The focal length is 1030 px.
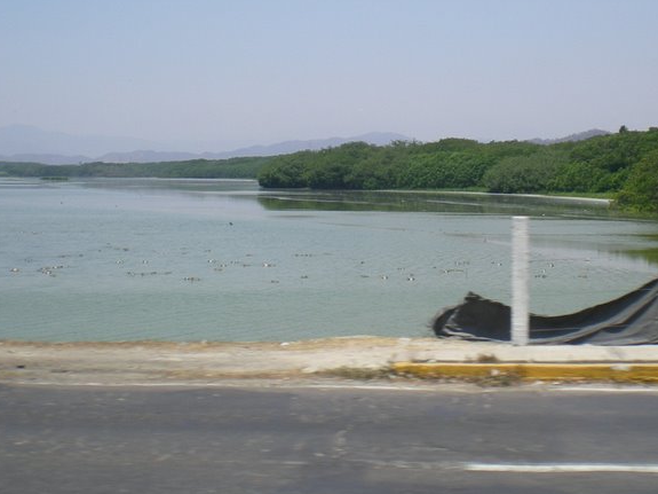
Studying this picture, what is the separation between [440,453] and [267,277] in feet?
81.5

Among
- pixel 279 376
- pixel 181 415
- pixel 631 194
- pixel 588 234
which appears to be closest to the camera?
pixel 181 415

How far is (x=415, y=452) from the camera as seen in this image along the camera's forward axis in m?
6.55

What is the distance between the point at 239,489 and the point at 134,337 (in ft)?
47.8

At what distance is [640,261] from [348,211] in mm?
43220

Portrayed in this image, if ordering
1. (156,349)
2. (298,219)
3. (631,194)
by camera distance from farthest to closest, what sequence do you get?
(631,194) → (298,219) → (156,349)

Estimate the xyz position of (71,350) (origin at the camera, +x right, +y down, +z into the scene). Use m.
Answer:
(-2.65, 1.05, 10.93)

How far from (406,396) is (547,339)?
4.03 meters

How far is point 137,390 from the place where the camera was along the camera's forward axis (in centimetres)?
871

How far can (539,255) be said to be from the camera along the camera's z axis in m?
37.4

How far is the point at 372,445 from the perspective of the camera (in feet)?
22.0

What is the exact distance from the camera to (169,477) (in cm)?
612

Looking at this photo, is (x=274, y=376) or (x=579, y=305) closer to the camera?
(x=274, y=376)

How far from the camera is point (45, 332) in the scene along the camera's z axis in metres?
20.8

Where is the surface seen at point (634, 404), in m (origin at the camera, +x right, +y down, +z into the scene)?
(2.33, 1.20, 7.86)

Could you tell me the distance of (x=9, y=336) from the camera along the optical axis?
20.3 m

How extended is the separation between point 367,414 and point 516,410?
1.10 metres

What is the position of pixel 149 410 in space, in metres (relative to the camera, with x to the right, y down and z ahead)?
(-1.33, 1.21, 7.89)

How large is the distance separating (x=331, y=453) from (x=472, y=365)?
2.69m

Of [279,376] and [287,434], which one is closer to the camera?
[287,434]

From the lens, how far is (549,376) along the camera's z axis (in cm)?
873

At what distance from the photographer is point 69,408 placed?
798 centimetres

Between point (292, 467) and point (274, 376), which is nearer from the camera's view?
point (292, 467)
